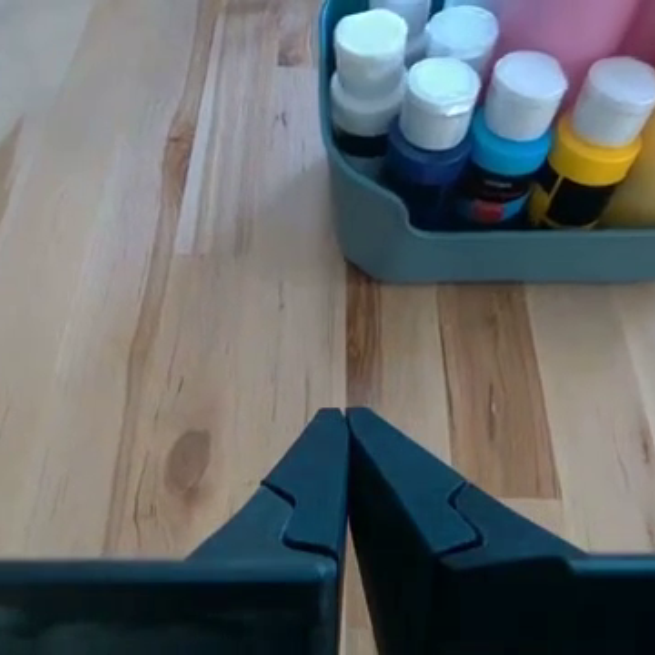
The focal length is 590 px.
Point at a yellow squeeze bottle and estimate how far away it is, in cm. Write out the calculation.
Position in the image: (595, 153)
Edges: (558, 130), (633, 162)
Size in the image = √((633 − 558)² + (162 − 130)²) = 82 px
Physical size ≈ 3.2 cm
Distance = focal length × physical size / size in the image = 590 × 3.2 / 82 = 23.0 cm
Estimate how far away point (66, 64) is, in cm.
37.6
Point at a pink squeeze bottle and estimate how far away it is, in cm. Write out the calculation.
Position in the image: (563, 28)
Edges: (497, 50), (617, 50)
Size in the image = 617 − 497 = 120 px
Physical size ≈ 4.5 cm
Distance = focal length × physical size / size in the image = 590 × 4.5 / 120 = 22.1 cm
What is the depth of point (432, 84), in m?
0.227
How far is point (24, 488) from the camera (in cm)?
23.8
